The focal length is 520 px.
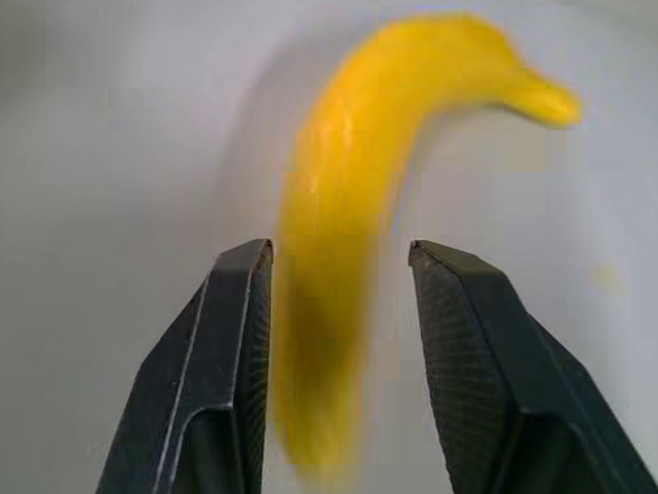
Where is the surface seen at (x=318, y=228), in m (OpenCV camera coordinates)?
(-0.003, -0.004, 0.117)

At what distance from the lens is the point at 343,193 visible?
121 mm

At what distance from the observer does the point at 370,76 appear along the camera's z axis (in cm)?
13.2

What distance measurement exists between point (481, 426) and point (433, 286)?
2.6cm

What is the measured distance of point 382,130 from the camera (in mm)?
131

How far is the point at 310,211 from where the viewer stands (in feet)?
0.387

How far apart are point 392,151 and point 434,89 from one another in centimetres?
2.3

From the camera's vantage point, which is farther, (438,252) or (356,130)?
(356,130)

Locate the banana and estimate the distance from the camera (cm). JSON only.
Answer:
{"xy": [362, 236], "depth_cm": 12.2}

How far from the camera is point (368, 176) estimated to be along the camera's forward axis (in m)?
0.126

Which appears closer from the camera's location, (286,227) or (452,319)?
(452,319)

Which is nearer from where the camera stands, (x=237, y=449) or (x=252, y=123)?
(x=237, y=449)

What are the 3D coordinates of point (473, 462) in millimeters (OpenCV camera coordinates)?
(19, 28, 69)

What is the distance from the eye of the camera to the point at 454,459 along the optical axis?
7.6 centimetres

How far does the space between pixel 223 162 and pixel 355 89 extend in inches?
1.58

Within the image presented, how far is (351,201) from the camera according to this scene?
122mm

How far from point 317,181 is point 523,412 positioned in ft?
0.241

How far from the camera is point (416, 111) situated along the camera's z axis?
0.455ft
